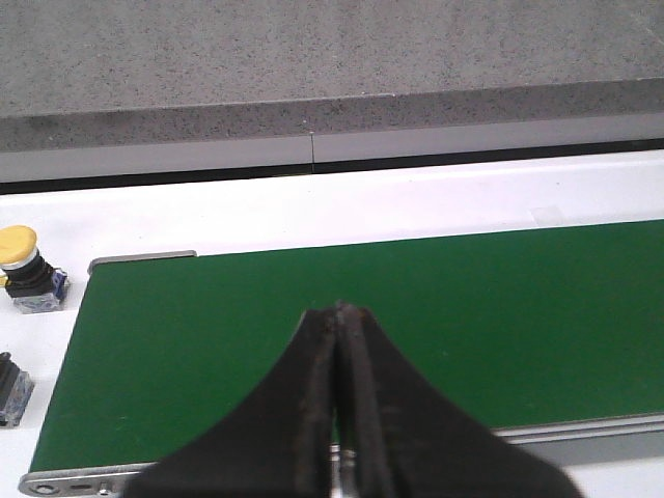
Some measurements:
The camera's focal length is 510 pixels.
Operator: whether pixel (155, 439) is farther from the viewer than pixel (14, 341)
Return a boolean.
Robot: false
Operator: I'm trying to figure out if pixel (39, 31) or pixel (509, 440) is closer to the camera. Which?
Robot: pixel (509, 440)
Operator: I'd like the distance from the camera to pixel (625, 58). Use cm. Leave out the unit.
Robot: 54
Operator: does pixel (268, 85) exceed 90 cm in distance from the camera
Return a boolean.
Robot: false
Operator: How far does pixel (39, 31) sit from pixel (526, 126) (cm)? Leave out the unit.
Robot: 56
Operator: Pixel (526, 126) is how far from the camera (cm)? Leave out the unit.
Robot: 53
